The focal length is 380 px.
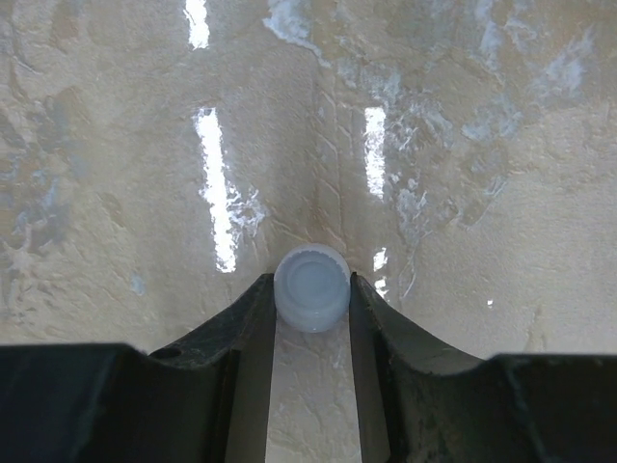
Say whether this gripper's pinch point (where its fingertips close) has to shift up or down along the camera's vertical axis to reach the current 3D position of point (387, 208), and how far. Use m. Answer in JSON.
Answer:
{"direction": "up", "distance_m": 0.029}

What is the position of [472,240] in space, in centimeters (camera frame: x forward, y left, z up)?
(15.0, -6.2, -0.1)

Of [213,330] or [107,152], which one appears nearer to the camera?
[213,330]

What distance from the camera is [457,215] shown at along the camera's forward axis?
0.482 ft

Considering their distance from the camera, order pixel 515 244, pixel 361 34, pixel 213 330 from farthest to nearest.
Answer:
pixel 515 244, pixel 361 34, pixel 213 330

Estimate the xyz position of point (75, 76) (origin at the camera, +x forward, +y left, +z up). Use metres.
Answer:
(0.132, 0.085, 0.057)

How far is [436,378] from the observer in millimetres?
39

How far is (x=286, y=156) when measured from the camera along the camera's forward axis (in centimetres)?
14.0

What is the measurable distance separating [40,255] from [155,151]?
2.53 inches

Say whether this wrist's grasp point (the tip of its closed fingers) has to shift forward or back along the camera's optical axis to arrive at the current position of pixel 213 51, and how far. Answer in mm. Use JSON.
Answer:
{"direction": "back", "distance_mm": 19}

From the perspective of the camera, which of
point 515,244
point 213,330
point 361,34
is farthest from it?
point 515,244

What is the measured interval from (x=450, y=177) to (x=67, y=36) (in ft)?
0.47

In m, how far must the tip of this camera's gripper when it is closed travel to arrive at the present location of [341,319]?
0.02

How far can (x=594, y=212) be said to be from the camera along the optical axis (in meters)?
0.15

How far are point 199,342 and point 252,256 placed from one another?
0.07 m

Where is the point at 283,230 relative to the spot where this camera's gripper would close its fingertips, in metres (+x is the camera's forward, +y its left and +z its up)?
(-0.002, 0.011, 0.021)

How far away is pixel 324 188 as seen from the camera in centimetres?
14.4

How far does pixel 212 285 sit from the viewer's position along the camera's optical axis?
0.15m

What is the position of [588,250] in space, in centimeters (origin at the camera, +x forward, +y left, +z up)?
(15.1, -11.0, -0.5)

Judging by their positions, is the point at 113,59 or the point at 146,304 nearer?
the point at 113,59

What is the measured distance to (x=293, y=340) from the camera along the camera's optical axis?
0.525 feet

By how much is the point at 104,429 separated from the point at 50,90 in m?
0.14

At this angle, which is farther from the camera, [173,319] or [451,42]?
[173,319]

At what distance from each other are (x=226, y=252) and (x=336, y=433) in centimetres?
9.8

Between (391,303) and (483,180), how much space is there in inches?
2.35

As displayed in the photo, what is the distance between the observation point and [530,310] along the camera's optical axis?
0.518ft

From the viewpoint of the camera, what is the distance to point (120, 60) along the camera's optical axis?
13.1 cm
